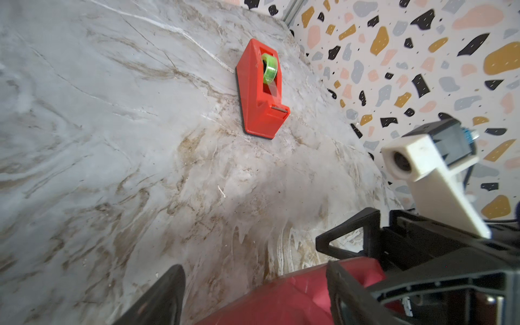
Measured against the claw, the red-orange tape dispenser lies right.
The approach-axis offset between the TCP and the red-orange tape dispenser is 25.7 cm.
Aligning the fingers with the red-orange tape dispenser, as seen in the wrist camera, takes a vertical move of 6.6 cm up.
